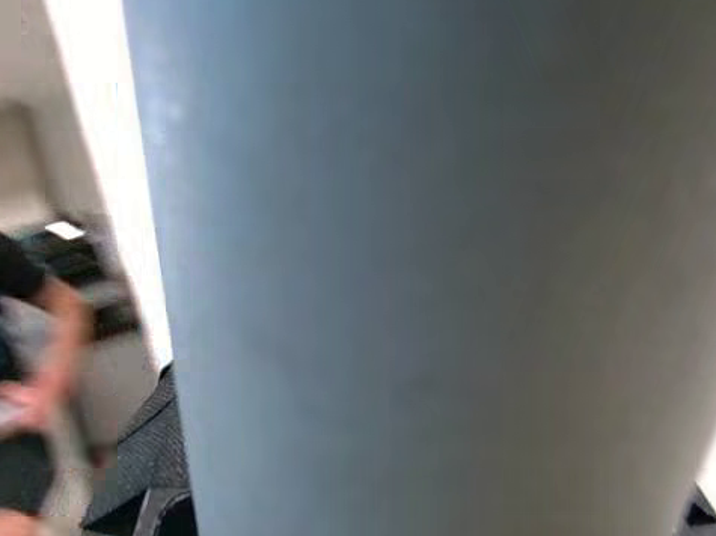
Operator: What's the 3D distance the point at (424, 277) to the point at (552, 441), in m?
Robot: about 0.018 metres
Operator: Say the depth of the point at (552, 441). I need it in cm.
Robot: about 5.0 centimetres
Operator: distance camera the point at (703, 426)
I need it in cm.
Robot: about 5.7 centimetres
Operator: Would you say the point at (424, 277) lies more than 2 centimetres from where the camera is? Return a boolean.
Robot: true
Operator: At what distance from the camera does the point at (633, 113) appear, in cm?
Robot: about 4.0 centimetres
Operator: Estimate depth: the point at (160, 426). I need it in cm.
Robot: about 7.8 centimetres
